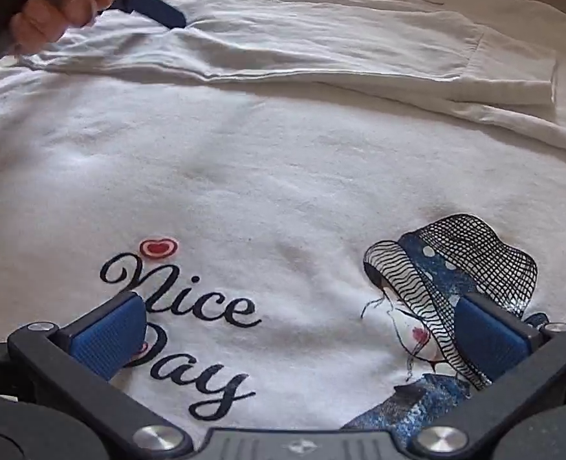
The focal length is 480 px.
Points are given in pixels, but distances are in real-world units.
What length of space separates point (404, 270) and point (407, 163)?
5.9 cm

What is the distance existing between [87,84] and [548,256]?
0.279 meters

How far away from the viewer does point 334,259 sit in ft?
0.555

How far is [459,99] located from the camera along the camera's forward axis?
9.04 inches

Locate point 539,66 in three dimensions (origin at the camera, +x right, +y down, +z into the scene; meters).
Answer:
(0.157, -0.097, 0.252)

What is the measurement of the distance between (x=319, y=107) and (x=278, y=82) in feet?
0.118

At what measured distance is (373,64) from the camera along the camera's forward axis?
0.264m

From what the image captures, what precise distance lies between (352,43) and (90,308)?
221 mm

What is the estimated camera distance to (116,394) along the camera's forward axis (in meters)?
0.071

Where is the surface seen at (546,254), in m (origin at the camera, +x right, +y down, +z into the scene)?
(0.098, 0.011, 0.160)

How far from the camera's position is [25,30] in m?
0.209

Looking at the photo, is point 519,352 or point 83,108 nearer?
point 519,352

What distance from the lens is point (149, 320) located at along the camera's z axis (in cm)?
15.8

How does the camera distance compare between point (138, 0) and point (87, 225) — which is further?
point (138, 0)

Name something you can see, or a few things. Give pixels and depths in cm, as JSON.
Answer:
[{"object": "white cotton T-shirt", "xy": [292, 171], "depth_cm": 20.6}]

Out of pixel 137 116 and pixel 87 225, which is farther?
pixel 137 116

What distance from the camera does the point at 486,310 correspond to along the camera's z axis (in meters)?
0.120

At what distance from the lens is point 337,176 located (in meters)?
0.200
